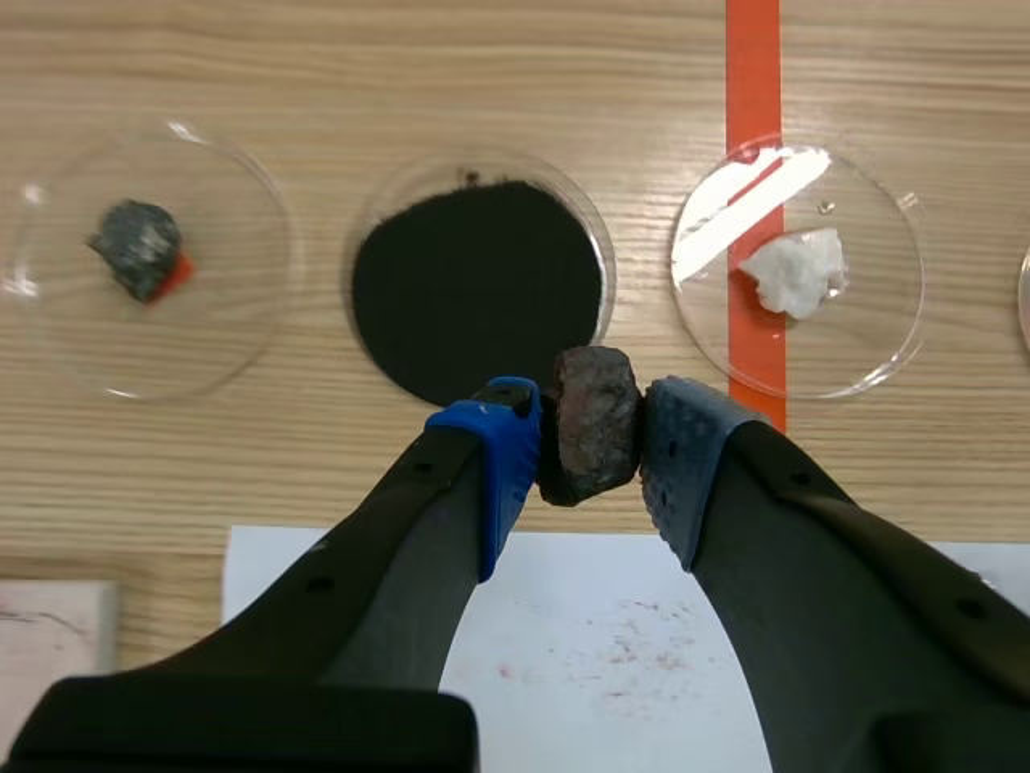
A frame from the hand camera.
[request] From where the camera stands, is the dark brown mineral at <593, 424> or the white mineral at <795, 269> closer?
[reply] dark brown mineral
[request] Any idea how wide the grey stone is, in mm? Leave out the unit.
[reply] 25
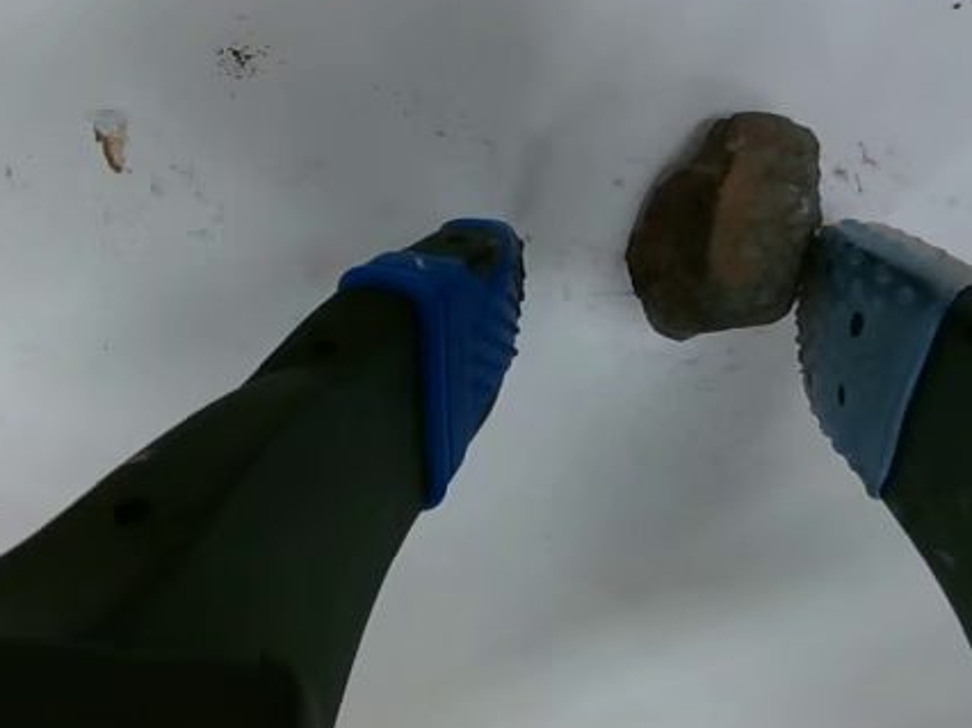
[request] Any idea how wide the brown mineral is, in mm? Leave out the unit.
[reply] 22
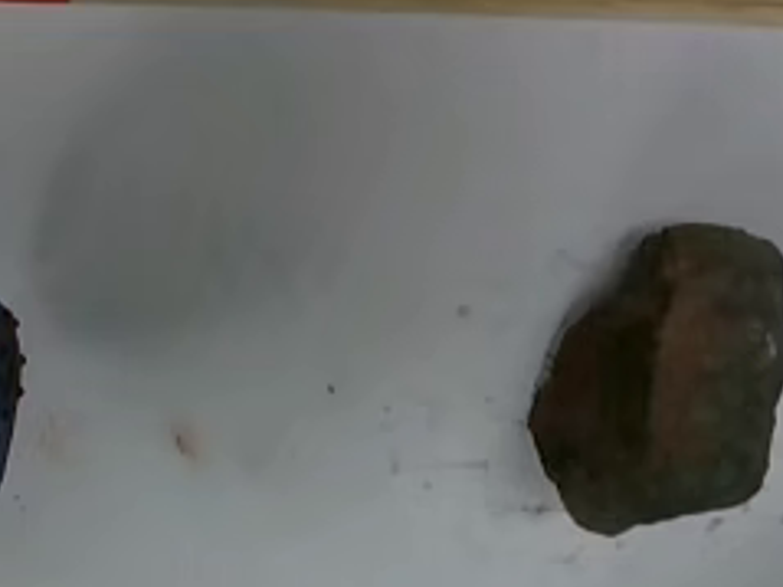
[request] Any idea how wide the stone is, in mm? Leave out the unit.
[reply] 21
